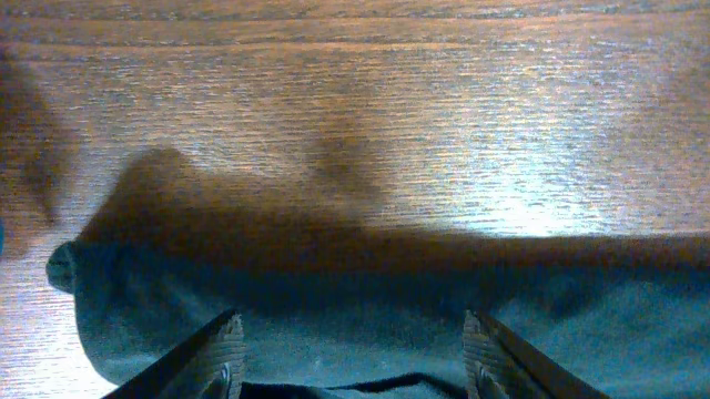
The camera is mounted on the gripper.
Query: fingers to the light grey-blue garment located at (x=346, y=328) how far
Use a full sentence.
Result: Right now, the light grey-blue garment is 0.014 m from the gripper tips.
